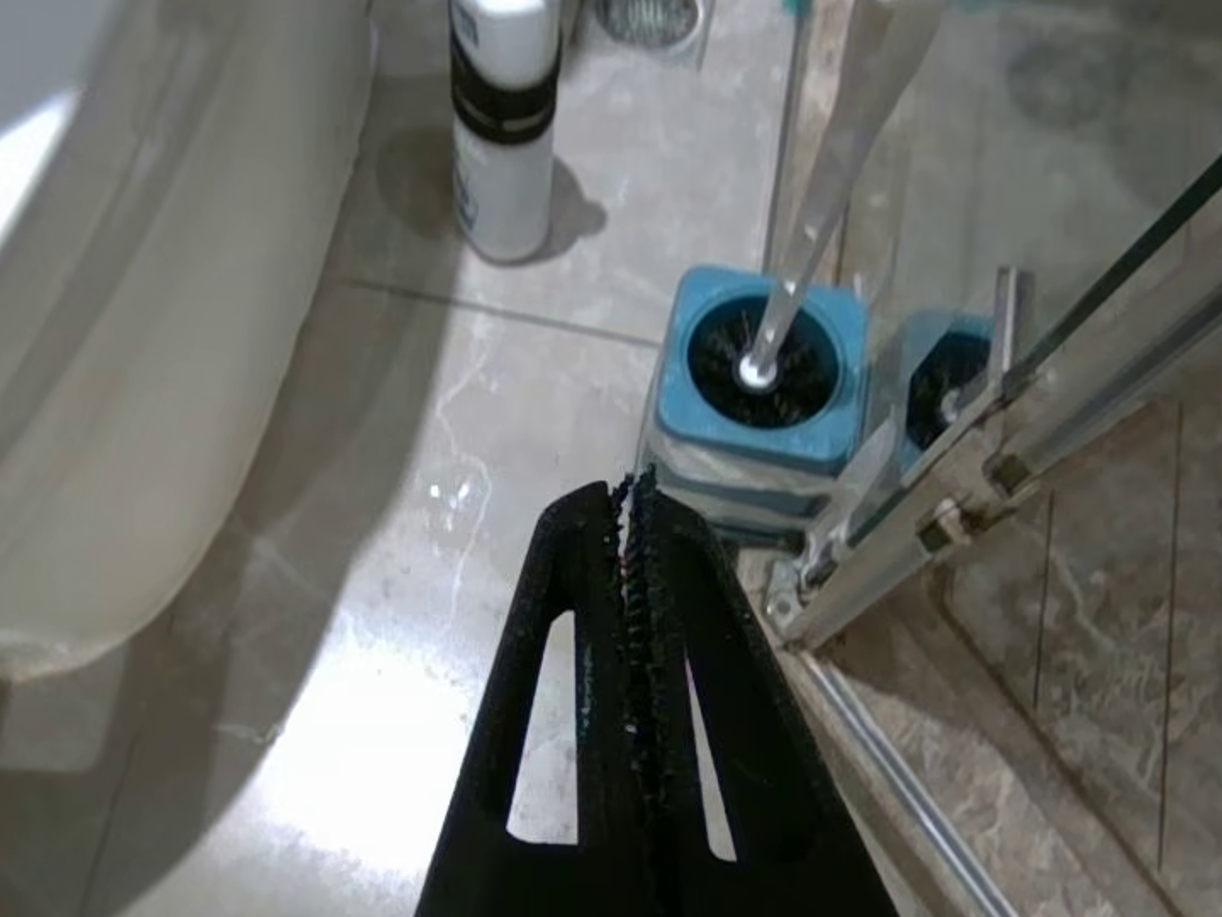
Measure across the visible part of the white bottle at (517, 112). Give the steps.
Physical size ≈ 5.4 cm
Opposite edges: (455, 112), (554, 112)
Apparent size = 554 - 455 = 99 px
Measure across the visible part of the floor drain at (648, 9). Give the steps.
Physical size ≈ 8.0 cm
Opposite edges: (594, 9), (701, 9)
Apparent size = 701 - 594 = 107 px
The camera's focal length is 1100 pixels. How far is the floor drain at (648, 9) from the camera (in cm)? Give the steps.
Distance = focal length · physical size / apparent size = 1100 · 8.0 / 107 = 82.2 cm
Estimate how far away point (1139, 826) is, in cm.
60.6
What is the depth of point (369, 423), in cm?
69.3
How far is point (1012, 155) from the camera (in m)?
0.73
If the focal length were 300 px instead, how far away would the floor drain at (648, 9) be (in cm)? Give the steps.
Distance = focal length · physical size / apparent size = 300 · 8.0 / 107 = 22.4 cm
